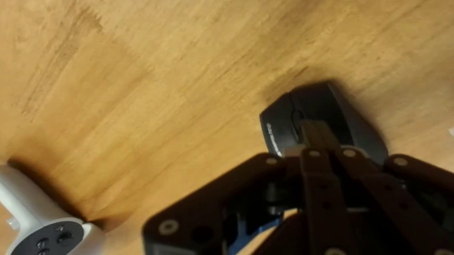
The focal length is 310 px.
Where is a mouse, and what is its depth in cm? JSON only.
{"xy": [315, 101], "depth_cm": 18.8}
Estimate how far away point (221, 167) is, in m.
0.256
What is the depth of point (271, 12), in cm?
18.8
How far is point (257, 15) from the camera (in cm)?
19.0
